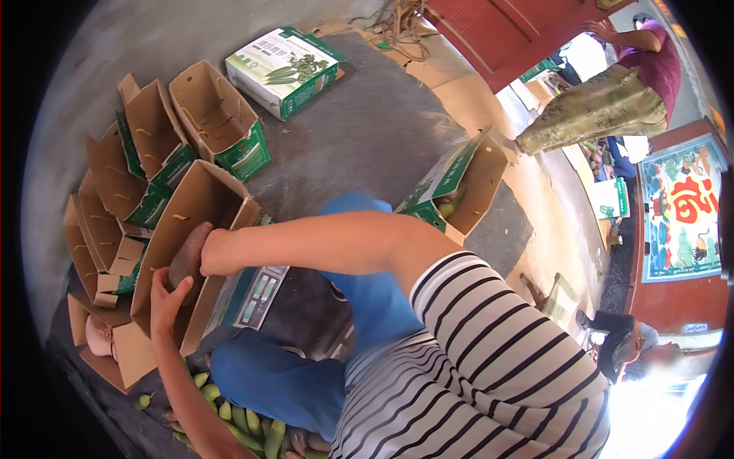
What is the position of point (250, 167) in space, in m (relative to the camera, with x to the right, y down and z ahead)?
(-0.396, -0.174, 0.626)

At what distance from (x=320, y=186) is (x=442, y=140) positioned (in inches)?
21.62

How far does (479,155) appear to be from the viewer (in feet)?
2.693

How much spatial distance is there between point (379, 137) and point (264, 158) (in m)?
0.418

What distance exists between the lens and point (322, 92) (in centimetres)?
79.8

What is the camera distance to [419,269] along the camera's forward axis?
0.231 m

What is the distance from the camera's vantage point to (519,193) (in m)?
1.069

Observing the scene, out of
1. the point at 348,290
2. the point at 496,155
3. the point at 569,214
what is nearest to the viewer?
the point at 348,290

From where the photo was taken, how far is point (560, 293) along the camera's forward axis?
0.770 meters

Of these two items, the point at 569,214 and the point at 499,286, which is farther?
the point at 569,214

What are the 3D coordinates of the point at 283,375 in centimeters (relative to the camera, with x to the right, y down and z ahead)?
(-14.5, 22.5, 27.6)

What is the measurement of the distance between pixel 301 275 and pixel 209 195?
37.9 cm

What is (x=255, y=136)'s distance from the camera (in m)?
0.520

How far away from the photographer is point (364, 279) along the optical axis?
13.34 inches

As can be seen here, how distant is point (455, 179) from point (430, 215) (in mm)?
128

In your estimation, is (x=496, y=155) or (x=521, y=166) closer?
(x=496, y=155)

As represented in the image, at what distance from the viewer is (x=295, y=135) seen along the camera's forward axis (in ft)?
2.471

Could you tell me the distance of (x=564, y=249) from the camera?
46.65 inches

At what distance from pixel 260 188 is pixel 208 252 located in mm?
472

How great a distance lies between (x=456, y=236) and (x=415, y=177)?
36.5cm

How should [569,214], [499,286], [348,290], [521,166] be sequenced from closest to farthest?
[499,286]
[348,290]
[521,166]
[569,214]

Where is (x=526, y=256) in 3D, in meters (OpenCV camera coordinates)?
(0.751, 0.166, 1.033)
